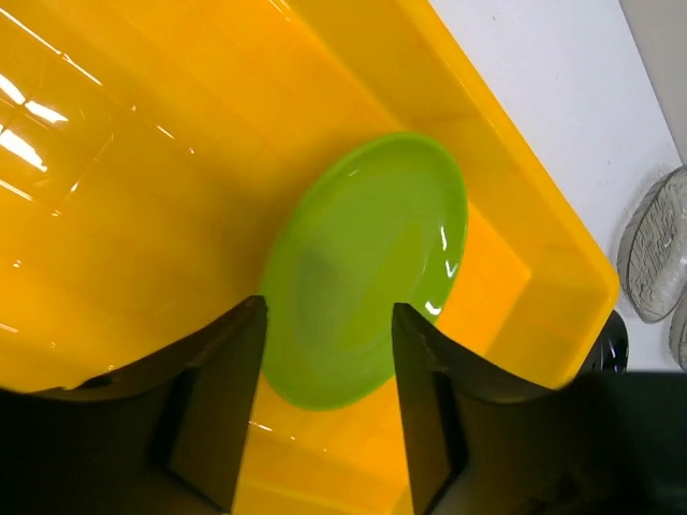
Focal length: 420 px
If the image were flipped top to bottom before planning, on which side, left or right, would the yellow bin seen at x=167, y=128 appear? left
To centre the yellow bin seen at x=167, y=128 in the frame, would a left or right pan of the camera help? left
